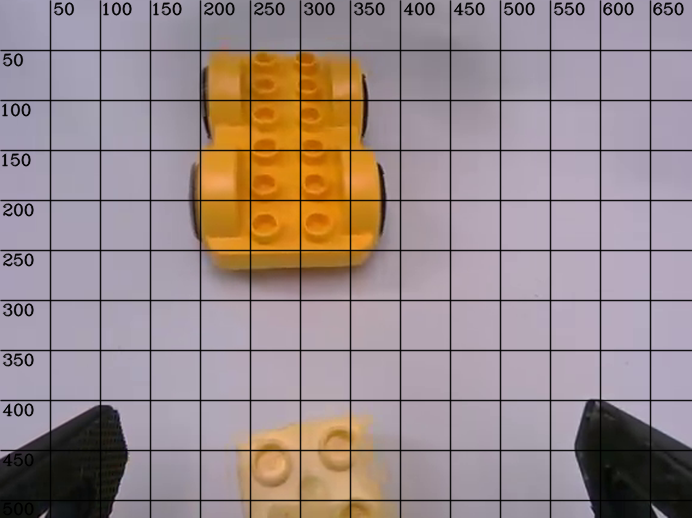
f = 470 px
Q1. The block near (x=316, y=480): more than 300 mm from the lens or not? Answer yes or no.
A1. no

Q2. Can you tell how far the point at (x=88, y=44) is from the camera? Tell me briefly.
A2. Looks like 215 mm.

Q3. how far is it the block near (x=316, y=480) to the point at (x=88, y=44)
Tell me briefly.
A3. The distance is about 215 mm.

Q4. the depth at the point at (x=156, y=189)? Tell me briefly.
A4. About 176 mm from the camera.

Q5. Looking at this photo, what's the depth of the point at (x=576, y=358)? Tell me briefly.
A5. 154 mm from the camera.

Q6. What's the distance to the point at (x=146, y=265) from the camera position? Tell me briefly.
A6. It's roughly 158 mm from the lens.

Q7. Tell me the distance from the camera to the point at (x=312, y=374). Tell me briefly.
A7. Somewhere near 144 mm.

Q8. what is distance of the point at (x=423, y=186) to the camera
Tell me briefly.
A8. I'd estimate 187 mm.

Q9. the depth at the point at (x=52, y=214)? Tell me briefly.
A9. Roughly 166 mm.

